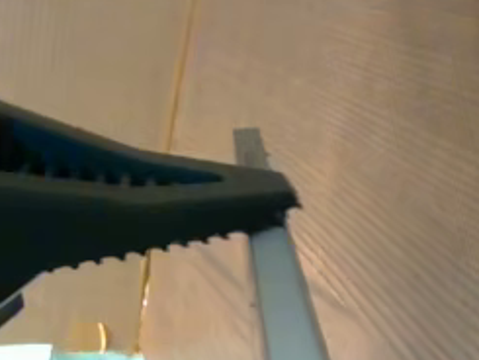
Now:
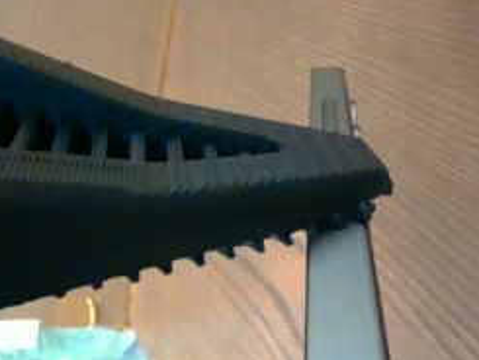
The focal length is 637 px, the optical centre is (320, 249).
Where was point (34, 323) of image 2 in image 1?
[46, 348]
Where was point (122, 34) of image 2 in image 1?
[136, 71]
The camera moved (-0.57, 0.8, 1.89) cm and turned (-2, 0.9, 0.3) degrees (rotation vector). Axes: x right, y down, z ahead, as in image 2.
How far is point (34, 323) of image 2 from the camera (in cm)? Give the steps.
Match in image 1: (46, 348)
Lens distortion: small
Without the rotation = (46, 348) rotated by (2, -0.9, -0.3) degrees = (36, 327)
Parallax in y = 327 - 323 = 4 px, too small to triangulate
Depth by eye ≈ 75.6 cm
